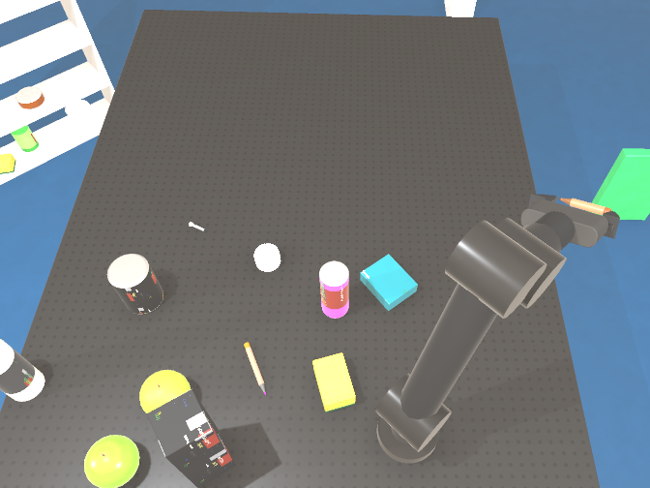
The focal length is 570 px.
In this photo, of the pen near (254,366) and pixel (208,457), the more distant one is the pen near (254,366).
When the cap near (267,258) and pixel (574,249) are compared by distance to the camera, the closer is the cap near (267,258).
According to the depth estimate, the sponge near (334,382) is 1.01 meters from the camera.
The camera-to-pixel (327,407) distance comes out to 1.00 meters.
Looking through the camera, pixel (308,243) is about 1.22 meters away.
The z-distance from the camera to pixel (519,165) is 1.33 meters.
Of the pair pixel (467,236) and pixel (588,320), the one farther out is pixel (588,320).
